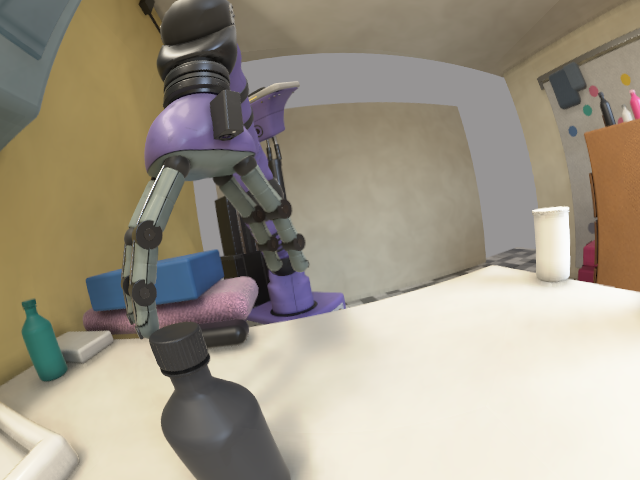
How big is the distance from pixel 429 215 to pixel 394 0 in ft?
8.611

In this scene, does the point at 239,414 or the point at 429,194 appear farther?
the point at 429,194

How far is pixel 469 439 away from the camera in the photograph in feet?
0.368

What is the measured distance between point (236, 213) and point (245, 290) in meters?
0.453

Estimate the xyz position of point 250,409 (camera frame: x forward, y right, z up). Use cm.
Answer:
(10.2, -3.6, -8.7)

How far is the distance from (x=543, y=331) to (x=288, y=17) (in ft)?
6.549

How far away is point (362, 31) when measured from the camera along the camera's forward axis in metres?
1.441

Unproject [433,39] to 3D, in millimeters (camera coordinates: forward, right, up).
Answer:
(1504, 1007, 1779)

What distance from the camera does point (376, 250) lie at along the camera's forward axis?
9.942ft

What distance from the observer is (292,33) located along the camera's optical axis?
1.389 meters

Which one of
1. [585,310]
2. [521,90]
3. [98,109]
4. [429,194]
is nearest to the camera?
[585,310]

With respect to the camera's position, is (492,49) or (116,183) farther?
(492,49)

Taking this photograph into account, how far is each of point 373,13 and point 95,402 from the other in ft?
7.362

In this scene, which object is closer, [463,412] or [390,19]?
[463,412]

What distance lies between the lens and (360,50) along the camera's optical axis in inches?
67.29

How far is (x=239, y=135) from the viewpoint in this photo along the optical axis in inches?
6.57

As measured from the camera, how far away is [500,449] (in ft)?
0.296

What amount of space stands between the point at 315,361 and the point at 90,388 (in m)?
0.345

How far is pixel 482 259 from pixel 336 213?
246.6 cm

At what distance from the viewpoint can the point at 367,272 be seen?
302.8 cm

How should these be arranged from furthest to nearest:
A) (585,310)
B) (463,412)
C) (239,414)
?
(585,310) > (463,412) > (239,414)

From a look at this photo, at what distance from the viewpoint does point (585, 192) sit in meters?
1.331

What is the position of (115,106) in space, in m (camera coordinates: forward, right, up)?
(0.635, -0.815, 0.532)
